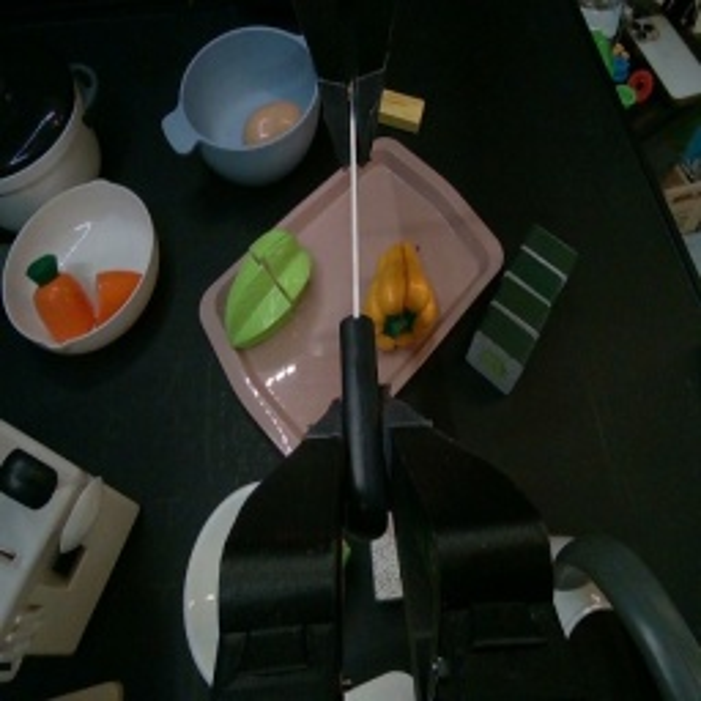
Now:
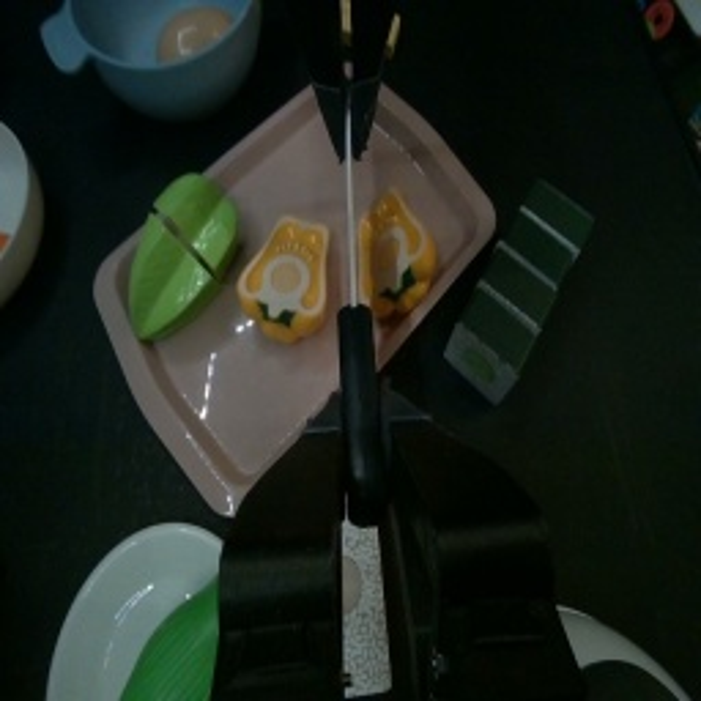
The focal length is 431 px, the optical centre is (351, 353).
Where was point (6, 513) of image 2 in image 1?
[140, 477]
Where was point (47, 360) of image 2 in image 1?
[165, 366]
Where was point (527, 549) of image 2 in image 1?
on the gripper
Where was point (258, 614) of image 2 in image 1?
on the gripper
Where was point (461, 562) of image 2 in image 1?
on the gripper
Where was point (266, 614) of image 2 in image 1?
on the gripper
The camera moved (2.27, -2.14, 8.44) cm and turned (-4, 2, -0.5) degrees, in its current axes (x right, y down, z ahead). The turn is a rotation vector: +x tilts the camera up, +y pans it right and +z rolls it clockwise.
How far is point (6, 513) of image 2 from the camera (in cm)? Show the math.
In image 1: (140, 477)
Lens distortion: small, but non-square pixels can throw off triangulation
Depth ~ 24.4 cm
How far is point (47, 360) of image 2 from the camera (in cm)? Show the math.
In image 1: (165, 366)
Lens distortion: small
Corrected for the turn = (165, 366) rotated by (4, -2, 0.5) degrees = (147, 334)
Disparity in x = 147 - 47 = 100 px
Pixels from centre = 147 - 351 = -204 px
Depth = (focal length * move right - pixels from centre * move ahead) / disparity = (431 * 2.27 - (-204) * 8.44) / 100 = (978.37 - (-1721.76)) / 100 = 2700.13 / 100 = 27.0 cm
